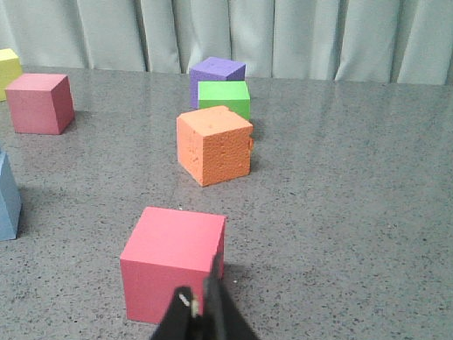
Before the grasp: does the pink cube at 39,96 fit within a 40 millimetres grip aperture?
No
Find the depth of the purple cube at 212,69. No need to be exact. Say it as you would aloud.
Six hundred one millimetres
